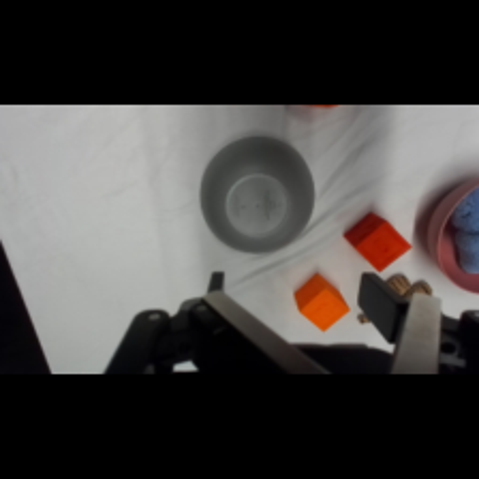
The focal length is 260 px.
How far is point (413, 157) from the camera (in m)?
0.38
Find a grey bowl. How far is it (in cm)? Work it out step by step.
Location: (257, 193)
Opposite edges: (257, 137), (257, 251)
Size in the image = 251 − 137 = 114 px
Physical size ≈ 15.9 cm
Distance from the camera = focal length × physical size ÷ size in the image = 260 × 15.9 ÷ 114 = 36.3 cm
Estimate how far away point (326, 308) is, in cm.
39.9
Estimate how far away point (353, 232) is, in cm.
40.1
